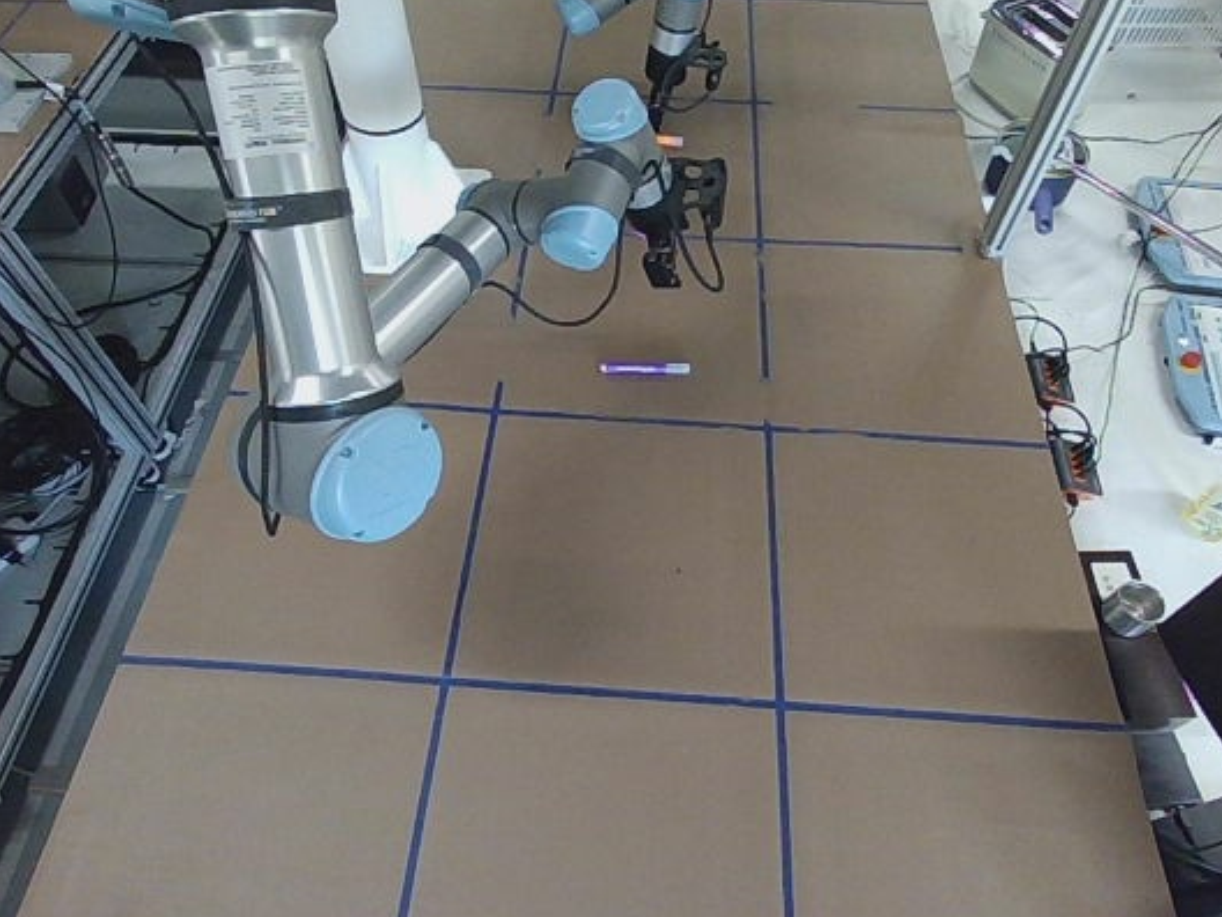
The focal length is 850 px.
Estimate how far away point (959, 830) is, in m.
0.93
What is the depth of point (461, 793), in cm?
95.0
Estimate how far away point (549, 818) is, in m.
0.94
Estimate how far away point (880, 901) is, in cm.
89.0
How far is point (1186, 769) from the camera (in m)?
1.04
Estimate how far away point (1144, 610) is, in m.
1.09
